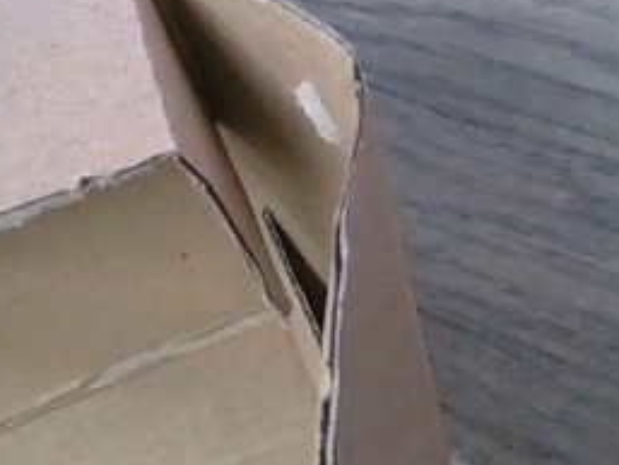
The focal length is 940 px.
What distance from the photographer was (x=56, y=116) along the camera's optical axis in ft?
0.343

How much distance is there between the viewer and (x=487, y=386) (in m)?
0.171

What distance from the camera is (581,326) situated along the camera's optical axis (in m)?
0.169

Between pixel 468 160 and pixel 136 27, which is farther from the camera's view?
pixel 468 160

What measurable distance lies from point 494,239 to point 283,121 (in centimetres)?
7.4

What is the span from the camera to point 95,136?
0.332 feet

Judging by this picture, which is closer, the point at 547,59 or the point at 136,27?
the point at 136,27

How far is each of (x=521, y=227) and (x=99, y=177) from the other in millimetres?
105

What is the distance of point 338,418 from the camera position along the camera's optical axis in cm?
9.1

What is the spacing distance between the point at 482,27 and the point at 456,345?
0.074 metres

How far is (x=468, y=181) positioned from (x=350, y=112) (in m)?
0.089

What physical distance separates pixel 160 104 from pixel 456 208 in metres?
0.099

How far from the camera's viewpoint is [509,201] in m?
0.186

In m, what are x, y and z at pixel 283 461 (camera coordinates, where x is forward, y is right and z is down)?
(0.170, -0.005, 0.041)

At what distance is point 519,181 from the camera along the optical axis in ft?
0.613

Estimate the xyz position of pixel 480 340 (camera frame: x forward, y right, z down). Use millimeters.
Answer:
(175, 32, 20)

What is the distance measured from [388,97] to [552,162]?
4.1 cm

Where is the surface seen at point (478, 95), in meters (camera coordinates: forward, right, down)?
(0.200, 0.036, -0.029)

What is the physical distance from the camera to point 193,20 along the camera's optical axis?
12.6cm

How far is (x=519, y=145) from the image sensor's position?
0.190 m
